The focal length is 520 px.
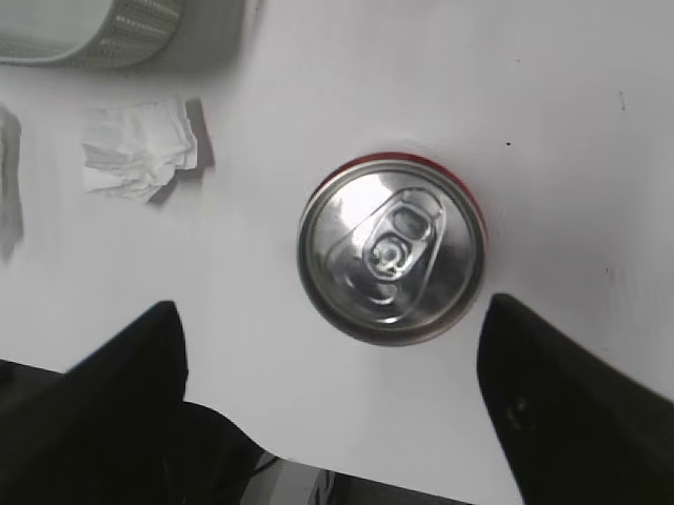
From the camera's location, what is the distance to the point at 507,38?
0.268 metres

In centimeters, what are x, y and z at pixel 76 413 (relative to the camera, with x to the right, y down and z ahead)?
(-3.8, 2.6, 7.6)

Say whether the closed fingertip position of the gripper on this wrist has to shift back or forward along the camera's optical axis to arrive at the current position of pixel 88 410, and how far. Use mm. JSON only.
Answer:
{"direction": "back", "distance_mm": 43}

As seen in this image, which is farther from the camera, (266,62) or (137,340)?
(266,62)

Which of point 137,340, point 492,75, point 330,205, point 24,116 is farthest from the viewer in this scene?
point 24,116

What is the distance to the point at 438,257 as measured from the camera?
0.492ft

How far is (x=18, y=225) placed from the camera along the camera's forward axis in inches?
13.19

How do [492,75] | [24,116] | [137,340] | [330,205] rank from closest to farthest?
1. [137,340]
2. [330,205]
3. [492,75]
4. [24,116]

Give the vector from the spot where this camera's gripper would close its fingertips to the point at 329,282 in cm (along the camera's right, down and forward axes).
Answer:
(-0.2, -1.1, 3.5)

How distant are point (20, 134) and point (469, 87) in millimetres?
271

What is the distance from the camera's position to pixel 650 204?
0.887 feet

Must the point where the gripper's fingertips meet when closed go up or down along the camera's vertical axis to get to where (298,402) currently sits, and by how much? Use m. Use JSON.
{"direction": "down", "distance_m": 0.080}

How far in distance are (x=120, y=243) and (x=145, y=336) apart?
0.246m

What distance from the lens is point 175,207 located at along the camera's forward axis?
314 millimetres

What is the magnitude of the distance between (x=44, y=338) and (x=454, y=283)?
1.004 ft

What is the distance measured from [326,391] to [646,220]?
0.665 feet

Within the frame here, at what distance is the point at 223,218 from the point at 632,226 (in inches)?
8.90

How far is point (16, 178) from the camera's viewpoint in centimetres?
32.9

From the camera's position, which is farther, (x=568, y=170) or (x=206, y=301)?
(x=206, y=301)

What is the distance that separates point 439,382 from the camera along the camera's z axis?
30.5 centimetres

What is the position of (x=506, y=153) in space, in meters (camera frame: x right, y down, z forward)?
(0.089, -0.043, 0.277)

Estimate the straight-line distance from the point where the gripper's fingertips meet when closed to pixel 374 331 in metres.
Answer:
0.039

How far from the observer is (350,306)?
156 mm

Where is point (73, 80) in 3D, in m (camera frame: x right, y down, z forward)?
(-0.159, -0.091, 0.311)

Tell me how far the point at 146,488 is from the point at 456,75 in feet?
0.788

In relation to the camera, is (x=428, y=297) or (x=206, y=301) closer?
(x=428, y=297)

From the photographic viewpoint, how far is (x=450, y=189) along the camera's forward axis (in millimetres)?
150
